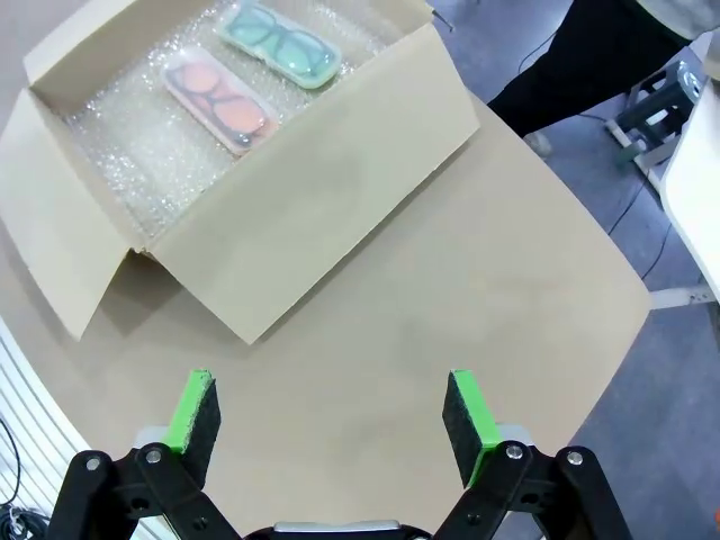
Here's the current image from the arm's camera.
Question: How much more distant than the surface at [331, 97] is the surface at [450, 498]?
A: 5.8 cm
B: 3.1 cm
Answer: A: 5.8 cm

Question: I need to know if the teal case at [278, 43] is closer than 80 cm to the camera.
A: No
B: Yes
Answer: B: Yes

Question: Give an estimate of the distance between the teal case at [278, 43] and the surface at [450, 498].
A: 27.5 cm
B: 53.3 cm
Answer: B: 53.3 cm

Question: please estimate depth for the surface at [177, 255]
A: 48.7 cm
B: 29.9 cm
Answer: B: 29.9 cm

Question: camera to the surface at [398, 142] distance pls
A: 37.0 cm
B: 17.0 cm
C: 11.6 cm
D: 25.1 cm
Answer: A: 37.0 cm

